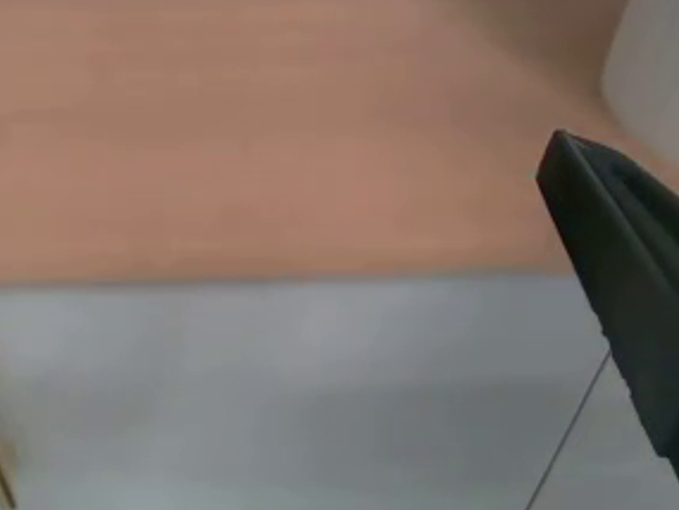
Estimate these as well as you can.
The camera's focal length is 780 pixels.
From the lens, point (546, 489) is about 628mm away.
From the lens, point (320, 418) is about 492mm away.
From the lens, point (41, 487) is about 514mm away.
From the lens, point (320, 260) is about 364mm away.
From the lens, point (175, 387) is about 438mm away.
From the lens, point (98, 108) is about 423mm away.
